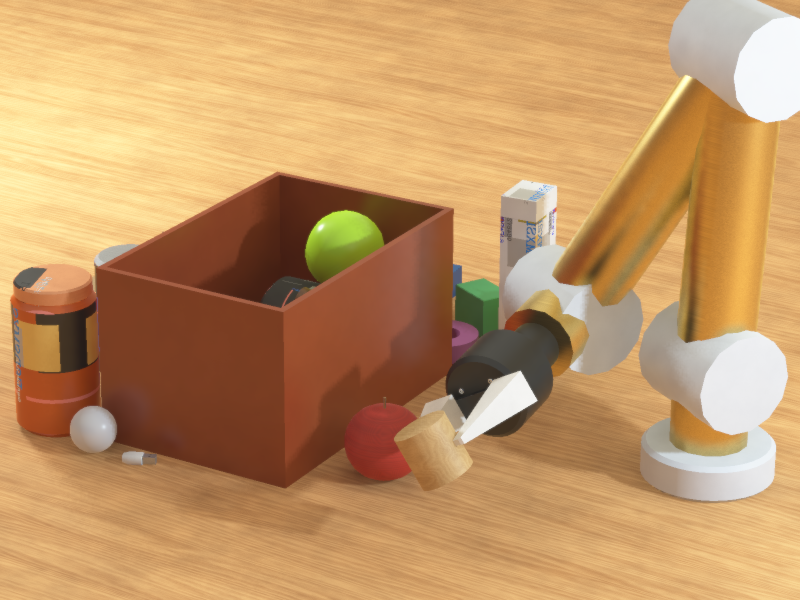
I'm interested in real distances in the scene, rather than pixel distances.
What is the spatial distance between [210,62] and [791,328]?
3.601 feet

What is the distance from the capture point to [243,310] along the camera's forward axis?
238.8cm

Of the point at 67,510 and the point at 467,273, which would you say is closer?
the point at 67,510

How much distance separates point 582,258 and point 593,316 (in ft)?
0.183

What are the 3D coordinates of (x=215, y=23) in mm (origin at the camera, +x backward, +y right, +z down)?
(-3759, -253, -380)

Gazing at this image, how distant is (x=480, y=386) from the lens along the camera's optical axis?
2.372 metres

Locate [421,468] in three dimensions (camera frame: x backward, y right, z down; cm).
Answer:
(-228.9, 1.8, 14.1)

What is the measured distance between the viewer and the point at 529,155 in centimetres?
326.0

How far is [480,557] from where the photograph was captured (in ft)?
7.586

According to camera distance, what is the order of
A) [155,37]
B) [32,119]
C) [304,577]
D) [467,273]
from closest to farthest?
[304,577], [467,273], [32,119], [155,37]

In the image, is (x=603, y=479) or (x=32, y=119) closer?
(x=603, y=479)

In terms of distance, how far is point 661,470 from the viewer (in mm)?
2416

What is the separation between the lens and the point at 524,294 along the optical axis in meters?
2.495

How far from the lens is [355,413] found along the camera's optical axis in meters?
2.516

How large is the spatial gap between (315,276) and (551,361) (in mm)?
287

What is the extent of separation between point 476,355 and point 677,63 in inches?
11.97

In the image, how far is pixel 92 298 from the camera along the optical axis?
2.503 meters

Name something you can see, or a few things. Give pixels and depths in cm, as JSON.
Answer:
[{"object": "plug", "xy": [139, 458], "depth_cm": 246.8}, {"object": "ball", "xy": [93, 429], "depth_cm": 247.2}]
